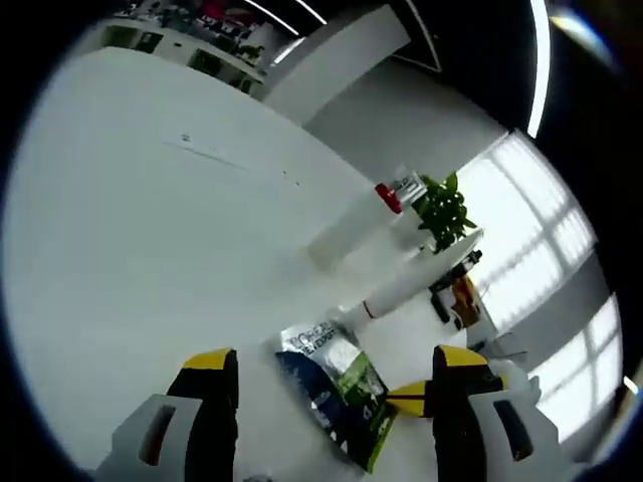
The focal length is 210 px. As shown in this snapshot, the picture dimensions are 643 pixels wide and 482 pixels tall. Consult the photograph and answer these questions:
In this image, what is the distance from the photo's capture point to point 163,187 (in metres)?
0.145

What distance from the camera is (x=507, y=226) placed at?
1.606m

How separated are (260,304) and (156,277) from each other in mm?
90

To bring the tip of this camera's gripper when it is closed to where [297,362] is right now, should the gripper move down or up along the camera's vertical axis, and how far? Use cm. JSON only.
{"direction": "down", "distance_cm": 3.9}

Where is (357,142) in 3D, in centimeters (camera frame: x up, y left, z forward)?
(151.2, -35.3, 260.6)

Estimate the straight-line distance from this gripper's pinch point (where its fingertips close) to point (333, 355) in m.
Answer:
0.081

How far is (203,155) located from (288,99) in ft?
7.852

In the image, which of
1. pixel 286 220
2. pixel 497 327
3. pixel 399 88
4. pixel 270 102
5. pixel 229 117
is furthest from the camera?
pixel 399 88

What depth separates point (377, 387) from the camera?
0.201 metres

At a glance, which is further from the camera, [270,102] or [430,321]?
[270,102]

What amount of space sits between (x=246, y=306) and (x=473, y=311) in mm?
904

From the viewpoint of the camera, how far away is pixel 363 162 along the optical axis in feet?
8.329

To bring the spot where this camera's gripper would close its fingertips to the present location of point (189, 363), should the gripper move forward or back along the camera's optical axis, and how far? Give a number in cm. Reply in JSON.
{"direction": "back", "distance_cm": 5.3}

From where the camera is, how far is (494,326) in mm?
1589

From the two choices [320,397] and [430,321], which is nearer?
[320,397]

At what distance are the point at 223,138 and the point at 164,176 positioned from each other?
0.550ft

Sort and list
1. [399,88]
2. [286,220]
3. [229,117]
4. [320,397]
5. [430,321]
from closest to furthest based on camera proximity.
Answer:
[320,397], [286,220], [229,117], [430,321], [399,88]

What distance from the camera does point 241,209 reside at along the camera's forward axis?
0.728 feet

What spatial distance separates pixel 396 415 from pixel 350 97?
144.19 inches

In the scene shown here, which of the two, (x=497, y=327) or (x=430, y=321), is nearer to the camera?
(x=430, y=321)

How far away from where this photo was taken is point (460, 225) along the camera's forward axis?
763 mm

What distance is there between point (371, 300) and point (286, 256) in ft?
0.351

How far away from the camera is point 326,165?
26.52 inches

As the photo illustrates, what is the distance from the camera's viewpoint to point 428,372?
0.337 meters

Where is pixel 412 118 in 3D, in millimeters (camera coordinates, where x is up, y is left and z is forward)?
(1720, -1041, 2191)

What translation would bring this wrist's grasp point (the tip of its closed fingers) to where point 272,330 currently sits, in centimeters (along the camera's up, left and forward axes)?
(-1.3, 4.5, 3.8)

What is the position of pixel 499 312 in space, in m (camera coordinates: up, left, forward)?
(-0.600, -1.696, 1.581)
